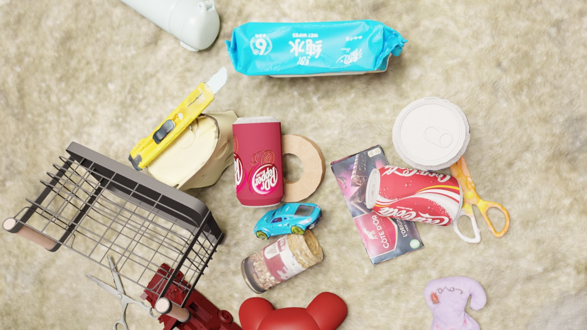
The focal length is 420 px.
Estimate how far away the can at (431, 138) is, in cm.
48.4
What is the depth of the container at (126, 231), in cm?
56.6
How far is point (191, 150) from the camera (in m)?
0.53
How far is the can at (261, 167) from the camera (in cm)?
55.2
